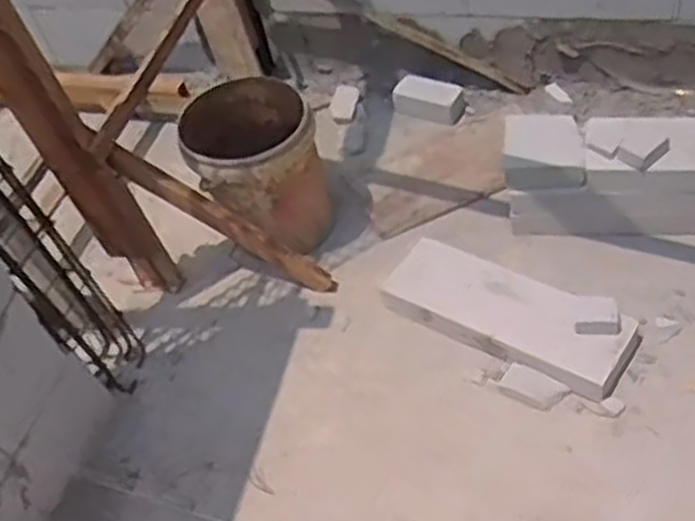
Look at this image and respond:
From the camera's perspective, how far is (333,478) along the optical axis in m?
1.649

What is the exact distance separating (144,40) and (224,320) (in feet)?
3.652

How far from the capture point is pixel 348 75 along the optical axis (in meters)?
2.544

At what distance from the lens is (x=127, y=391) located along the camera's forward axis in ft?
6.273

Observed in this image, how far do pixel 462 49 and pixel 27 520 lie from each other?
5.212 feet

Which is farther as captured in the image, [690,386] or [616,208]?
[616,208]

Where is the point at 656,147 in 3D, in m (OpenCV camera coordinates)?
(0.703, -0.263, 1.729)

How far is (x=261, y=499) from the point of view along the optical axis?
1640 mm

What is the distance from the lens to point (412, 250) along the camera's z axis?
76.66 inches

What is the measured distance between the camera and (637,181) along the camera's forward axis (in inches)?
68.90

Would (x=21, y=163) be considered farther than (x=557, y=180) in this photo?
Yes

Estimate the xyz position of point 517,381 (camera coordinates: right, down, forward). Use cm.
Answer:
(37.0, 26.2, 167.3)

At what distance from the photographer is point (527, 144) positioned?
1.877 meters

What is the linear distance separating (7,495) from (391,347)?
2.571ft

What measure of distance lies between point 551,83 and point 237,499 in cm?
133.6

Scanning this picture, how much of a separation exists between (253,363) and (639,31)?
50.84 inches

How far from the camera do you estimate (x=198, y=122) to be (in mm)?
2012

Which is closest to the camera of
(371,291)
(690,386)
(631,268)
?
(690,386)

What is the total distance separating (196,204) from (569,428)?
38.38 inches

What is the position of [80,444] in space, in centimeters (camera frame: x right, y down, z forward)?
(-52.1, 37.7, 172.6)

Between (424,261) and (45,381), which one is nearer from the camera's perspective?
(45,381)

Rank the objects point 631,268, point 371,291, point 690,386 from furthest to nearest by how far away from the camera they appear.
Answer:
point 371,291
point 631,268
point 690,386

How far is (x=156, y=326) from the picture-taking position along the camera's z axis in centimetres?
201.3
